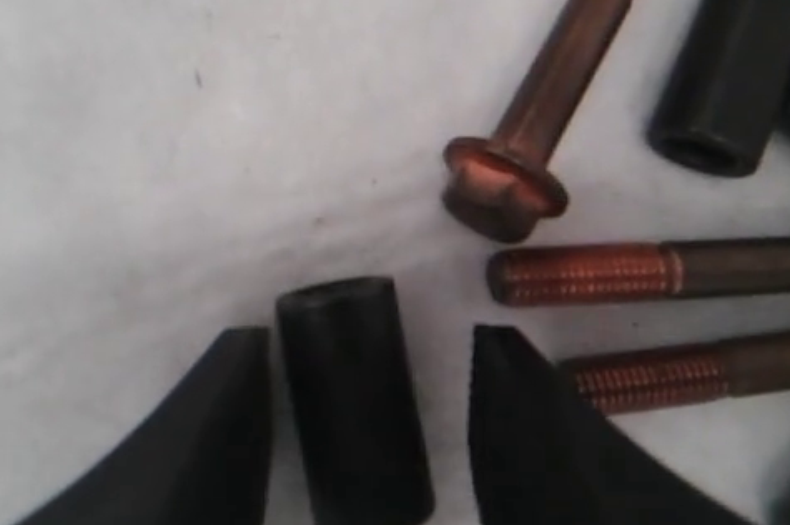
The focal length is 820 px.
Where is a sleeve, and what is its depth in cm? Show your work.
Location: (356, 414)
Edge pixels: (295, 422), (416, 399)
Size in the image = sqrt((416 - 295)^2 + (422 - 399)^2) = 123 px
True size ≈ 1.7 cm
Depth = focal length * true size / size in the image = 820 * 1.7 / 123 = 11.3 cm
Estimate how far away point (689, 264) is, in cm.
12.8
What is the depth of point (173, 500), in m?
0.07
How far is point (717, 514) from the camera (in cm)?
7.2
